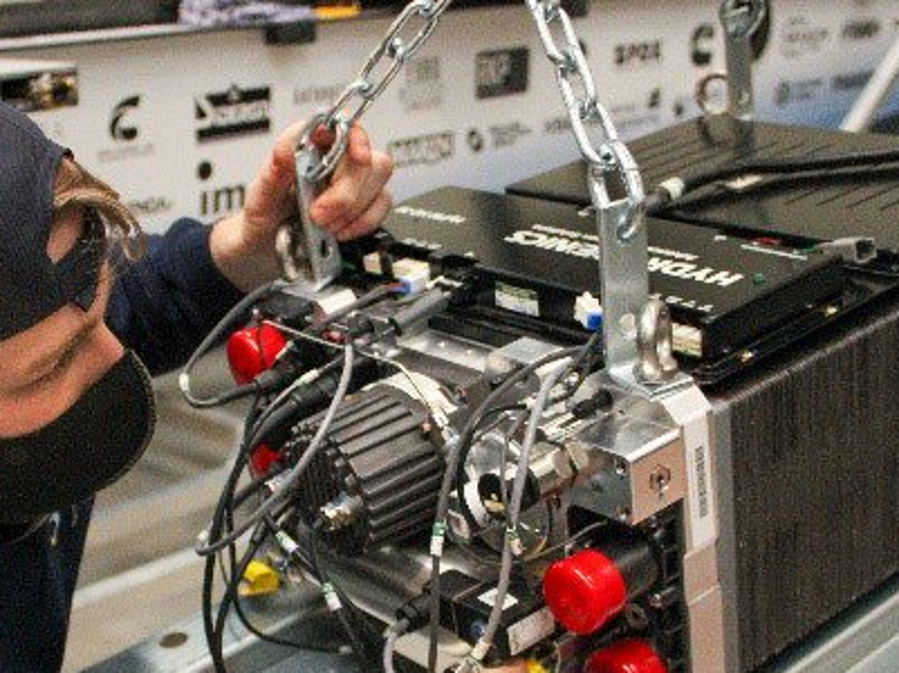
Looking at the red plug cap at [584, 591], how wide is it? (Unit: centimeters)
4.1
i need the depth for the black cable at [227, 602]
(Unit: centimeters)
116.9
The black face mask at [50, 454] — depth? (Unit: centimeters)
114.3
